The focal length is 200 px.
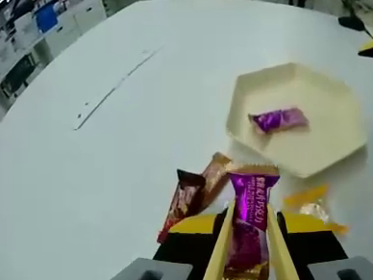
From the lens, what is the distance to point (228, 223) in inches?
4.00

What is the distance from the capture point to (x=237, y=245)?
11.6 centimetres

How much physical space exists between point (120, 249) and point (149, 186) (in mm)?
98

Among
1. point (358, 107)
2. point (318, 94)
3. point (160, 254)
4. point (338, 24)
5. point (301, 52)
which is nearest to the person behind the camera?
point (160, 254)

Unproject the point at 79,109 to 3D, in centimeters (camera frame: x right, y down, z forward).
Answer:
(-25.9, -6.2, 43.0)

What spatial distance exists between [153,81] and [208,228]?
371mm

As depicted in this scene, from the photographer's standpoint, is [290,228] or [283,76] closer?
[290,228]

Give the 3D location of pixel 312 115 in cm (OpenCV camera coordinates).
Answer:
(19.1, -3.7, 26.5)

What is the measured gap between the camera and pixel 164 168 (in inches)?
11.22

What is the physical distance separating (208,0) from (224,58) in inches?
19.76

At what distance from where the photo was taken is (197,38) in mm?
491

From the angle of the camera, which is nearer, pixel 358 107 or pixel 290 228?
pixel 290 228

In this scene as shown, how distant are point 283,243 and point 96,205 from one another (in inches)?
11.02

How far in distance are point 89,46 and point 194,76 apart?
1.861ft

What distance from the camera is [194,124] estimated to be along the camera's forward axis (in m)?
0.317

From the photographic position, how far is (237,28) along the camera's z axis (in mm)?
490

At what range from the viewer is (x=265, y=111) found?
0.959 ft

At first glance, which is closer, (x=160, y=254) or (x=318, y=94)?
(x=160, y=254)

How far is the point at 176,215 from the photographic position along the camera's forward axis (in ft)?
0.721

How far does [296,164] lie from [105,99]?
391 mm

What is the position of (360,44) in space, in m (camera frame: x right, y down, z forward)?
(0.451, -0.263, 0.354)

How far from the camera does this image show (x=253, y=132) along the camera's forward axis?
0.904 feet

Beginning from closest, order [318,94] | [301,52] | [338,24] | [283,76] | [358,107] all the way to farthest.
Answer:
[358,107] → [318,94] → [283,76] → [301,52] → [338,24]
